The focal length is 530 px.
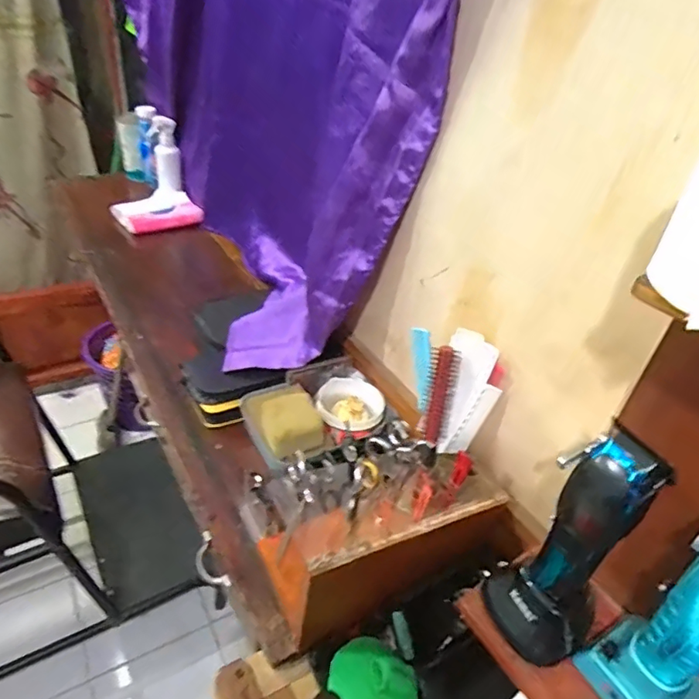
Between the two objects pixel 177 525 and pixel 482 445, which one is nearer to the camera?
pixel 482 445

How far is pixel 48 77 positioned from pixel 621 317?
1929 mm

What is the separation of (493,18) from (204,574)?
604 mm

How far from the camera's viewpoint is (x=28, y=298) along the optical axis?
1911mm

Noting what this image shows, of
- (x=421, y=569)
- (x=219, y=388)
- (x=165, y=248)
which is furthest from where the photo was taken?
(x=165, y=248)

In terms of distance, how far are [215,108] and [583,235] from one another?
31.24 inches

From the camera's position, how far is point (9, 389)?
48.78 inches

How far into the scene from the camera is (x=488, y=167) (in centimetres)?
46.5

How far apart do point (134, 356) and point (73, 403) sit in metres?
1.435

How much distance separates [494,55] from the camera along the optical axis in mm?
434

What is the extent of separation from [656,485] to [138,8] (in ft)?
4.178

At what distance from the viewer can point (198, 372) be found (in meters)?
0.710

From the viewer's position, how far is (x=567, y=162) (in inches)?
15.89

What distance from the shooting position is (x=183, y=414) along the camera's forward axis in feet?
2.292

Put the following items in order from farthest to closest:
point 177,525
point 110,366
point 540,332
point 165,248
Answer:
point 110,366 > point 177,525 > point 165,248 > point 540,332

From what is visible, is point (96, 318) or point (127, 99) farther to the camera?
point (96, 318)

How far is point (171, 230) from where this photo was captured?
1.124m

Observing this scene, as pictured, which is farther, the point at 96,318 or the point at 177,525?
the point at 96,318

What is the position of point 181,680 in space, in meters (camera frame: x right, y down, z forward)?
(-0.420, 0.828, 1.314)

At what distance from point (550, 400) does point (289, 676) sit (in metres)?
0.350

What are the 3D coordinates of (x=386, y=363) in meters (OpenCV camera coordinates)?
(0.048, 0.018, 0.684)

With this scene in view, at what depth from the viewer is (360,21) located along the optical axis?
0.496 m

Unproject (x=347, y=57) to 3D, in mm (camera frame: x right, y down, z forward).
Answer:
(-2, -293, 527)
